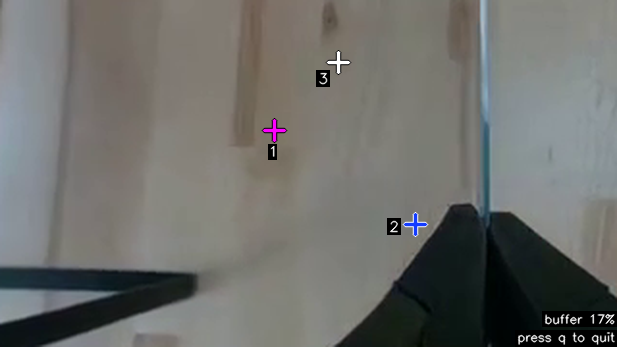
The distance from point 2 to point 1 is nine centimetres.
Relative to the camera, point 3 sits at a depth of thirty-two centimetres.
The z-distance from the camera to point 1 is thirty-two centimetres.
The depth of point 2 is thirty centimetres.
